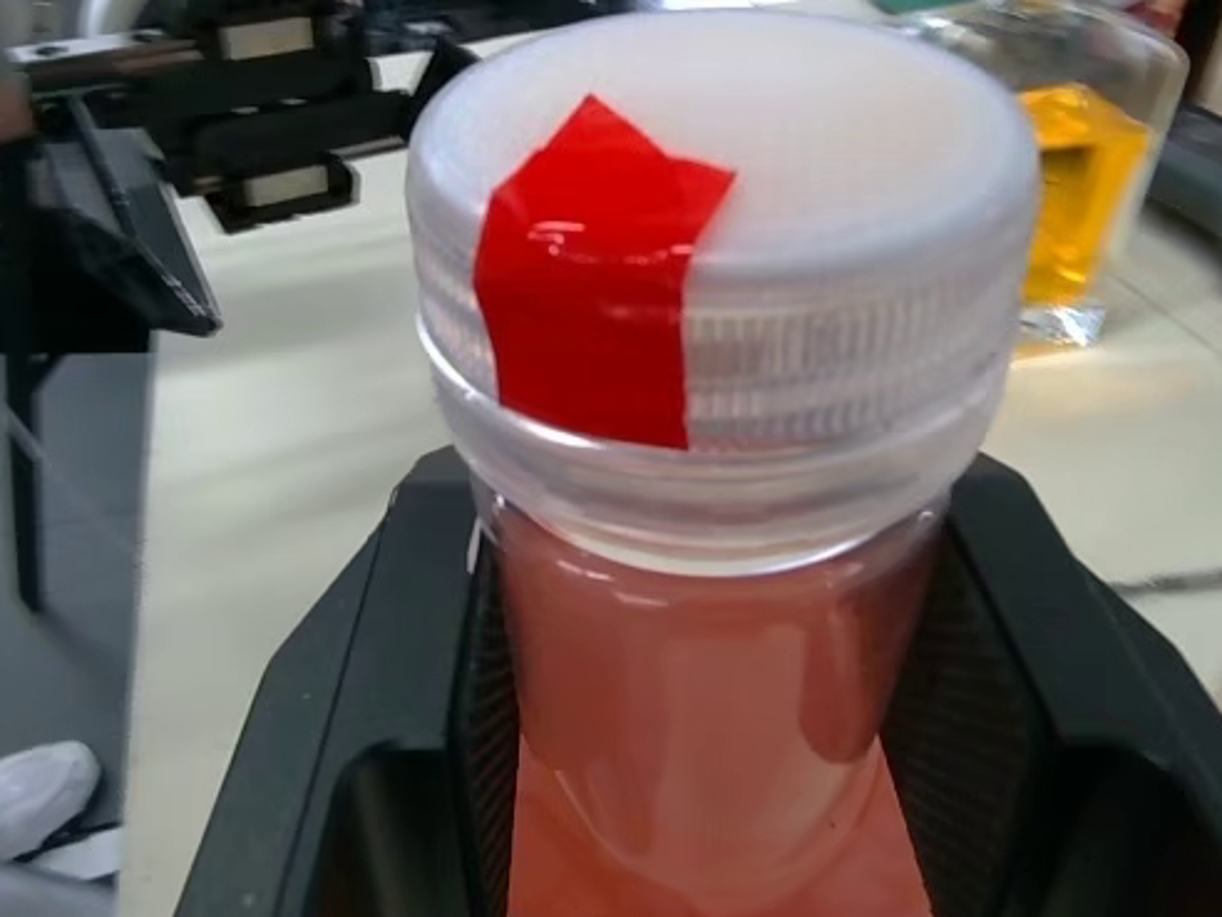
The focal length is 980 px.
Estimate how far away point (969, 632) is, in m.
0.066
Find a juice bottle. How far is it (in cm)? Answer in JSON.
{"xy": [724, 254], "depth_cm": 5.3}
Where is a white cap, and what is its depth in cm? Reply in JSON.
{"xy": [850, 453], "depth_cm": 5.8}
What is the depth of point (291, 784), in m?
0.057
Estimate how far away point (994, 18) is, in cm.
32.6
